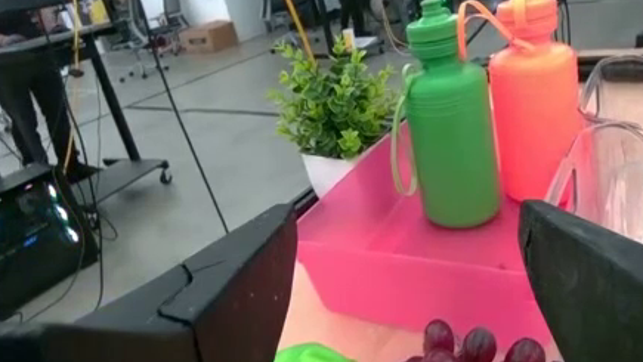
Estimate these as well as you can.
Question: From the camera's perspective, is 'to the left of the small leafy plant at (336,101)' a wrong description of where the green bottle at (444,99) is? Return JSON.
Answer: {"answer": "yes"}

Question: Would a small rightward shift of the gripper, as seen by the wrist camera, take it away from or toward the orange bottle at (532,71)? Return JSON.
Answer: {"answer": "toward"}

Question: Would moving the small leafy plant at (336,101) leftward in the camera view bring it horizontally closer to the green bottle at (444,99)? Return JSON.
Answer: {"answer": "no"}

